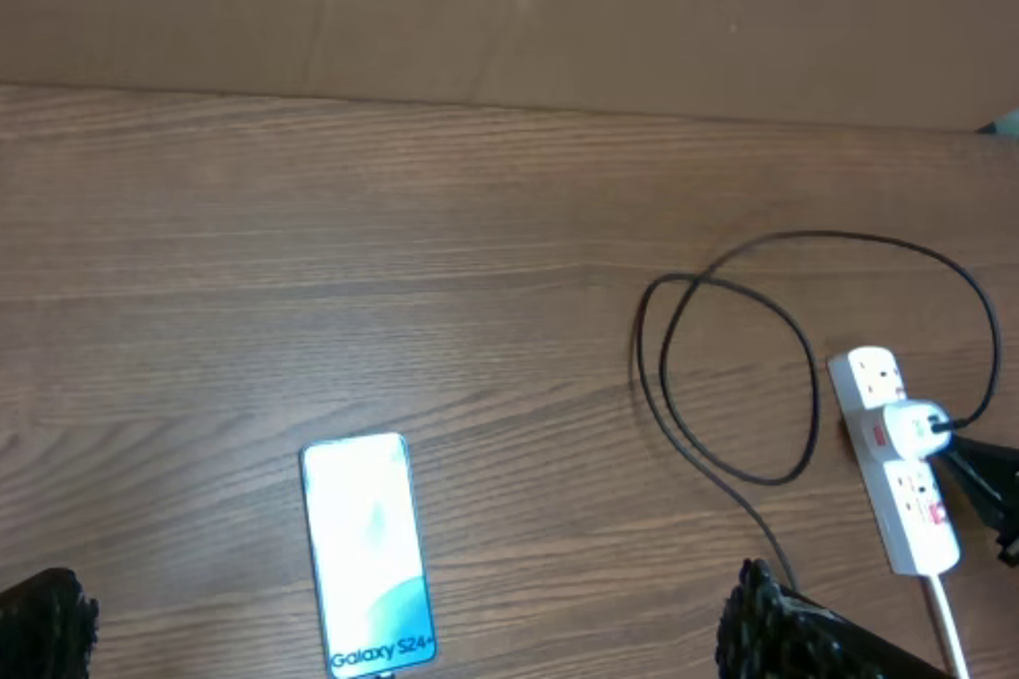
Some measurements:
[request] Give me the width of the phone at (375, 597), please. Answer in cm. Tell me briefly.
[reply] The width across the phone at (375, 597) works out to 7.5 cm.
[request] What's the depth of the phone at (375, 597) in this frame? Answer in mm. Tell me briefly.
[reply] Along the camera's viewing axis, the phone at (375, 597) is 460 mm out.
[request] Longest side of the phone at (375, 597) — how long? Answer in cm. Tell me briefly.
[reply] The object referred to as the phone at (375, 597) is roughly 15.9 cm long.
